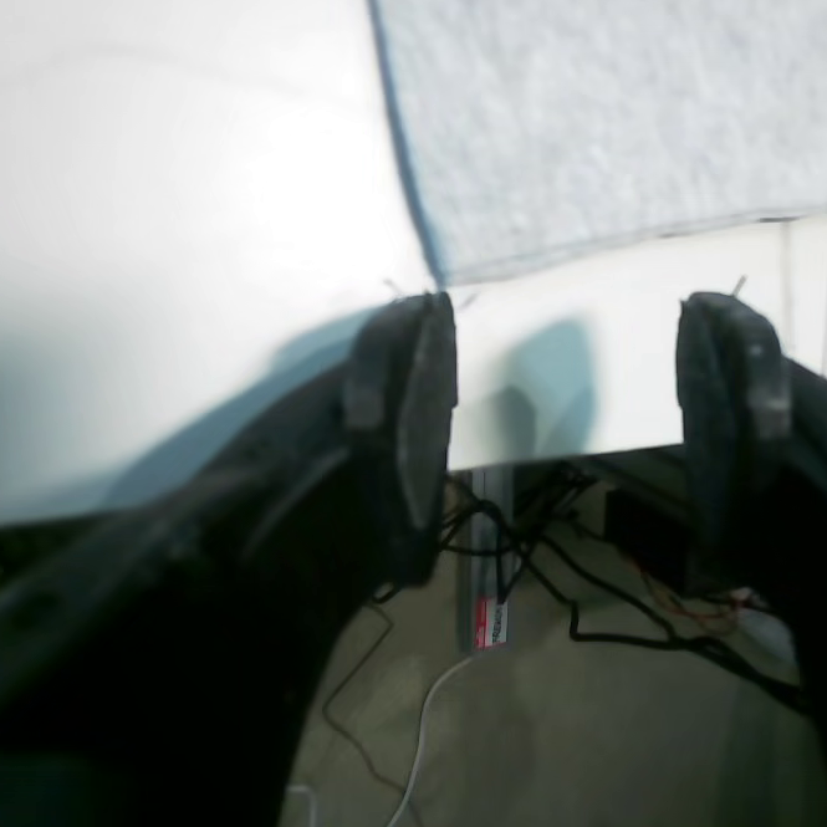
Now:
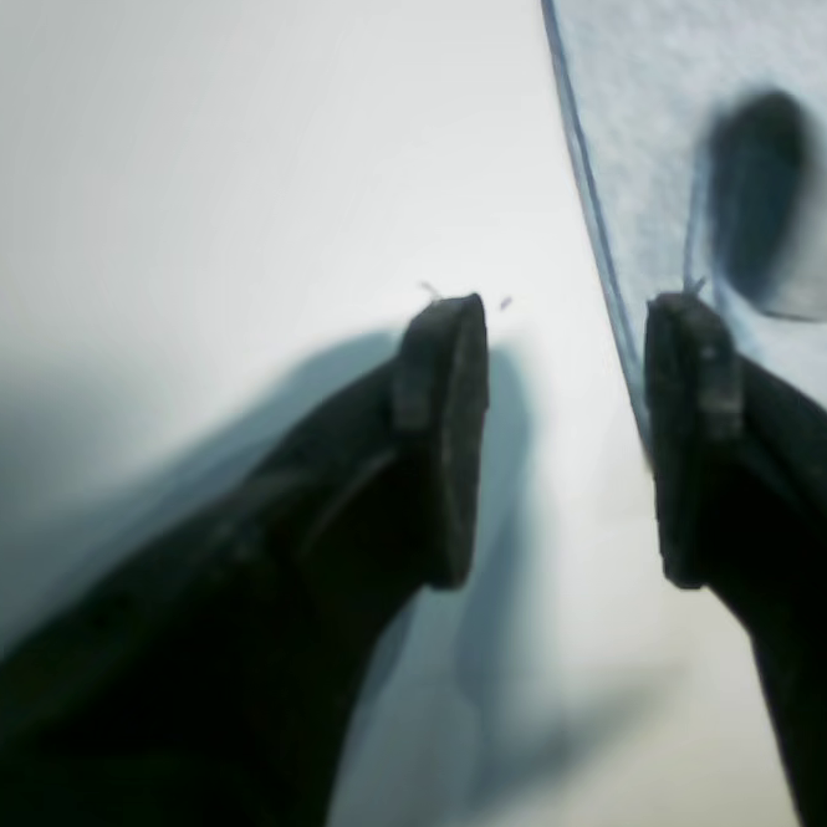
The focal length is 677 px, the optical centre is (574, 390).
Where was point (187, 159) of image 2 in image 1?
out of view
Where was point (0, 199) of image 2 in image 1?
out of view
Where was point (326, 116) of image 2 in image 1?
out of view
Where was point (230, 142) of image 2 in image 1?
out of view
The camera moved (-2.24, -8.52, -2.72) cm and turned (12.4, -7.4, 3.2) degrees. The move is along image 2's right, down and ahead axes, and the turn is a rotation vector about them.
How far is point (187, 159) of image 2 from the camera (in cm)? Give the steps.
In image 1: out of view, so can't triangulate
Depth ≈ 13.7 cm
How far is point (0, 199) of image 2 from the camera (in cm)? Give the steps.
In image 1: out of view, so can't triangulate
Depth ≈ 12.6 cm
